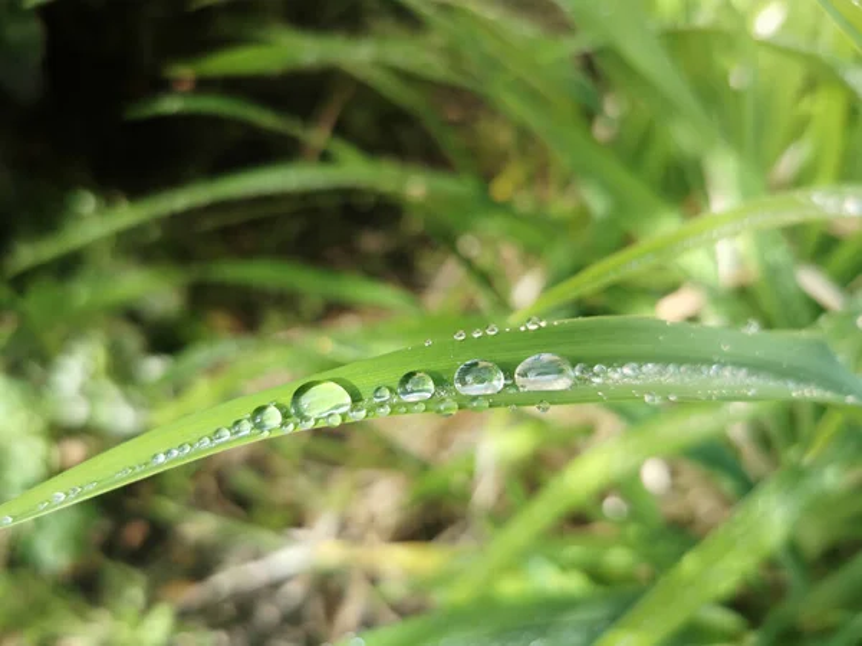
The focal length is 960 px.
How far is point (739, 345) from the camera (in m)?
0.08
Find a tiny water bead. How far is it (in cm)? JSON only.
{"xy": [543, 373], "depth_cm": 7.1}
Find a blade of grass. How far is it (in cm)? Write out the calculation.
Pixel: (594, 483)
Edge pixels: (450, 592), (766, 408)
Size in the image = sqrt((766 - 450)**2 + (592 - 408)**2) = 366 px
Physical size ~ 4.4 cm
Depth = focal length * physical size / size in the image = 960 * 4.4 / 366 = 11.5 cm
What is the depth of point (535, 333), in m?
0.07
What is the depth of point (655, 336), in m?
0.07
